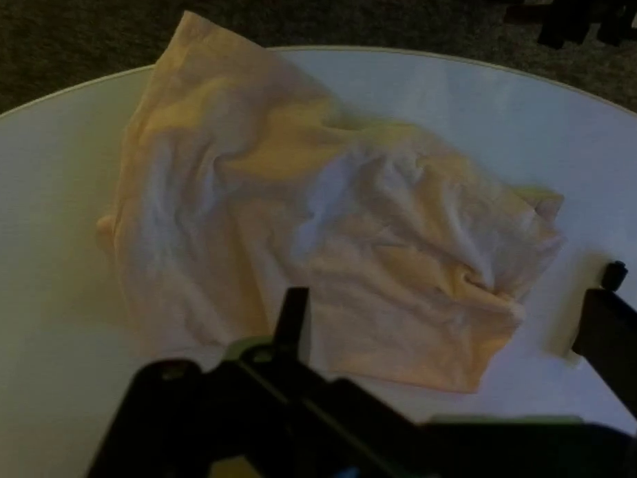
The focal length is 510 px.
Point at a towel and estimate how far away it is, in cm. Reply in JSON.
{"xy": [286, 191], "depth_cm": 44.2}
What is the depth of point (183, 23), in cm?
40.7
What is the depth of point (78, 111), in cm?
41.1
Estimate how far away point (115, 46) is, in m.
1.119
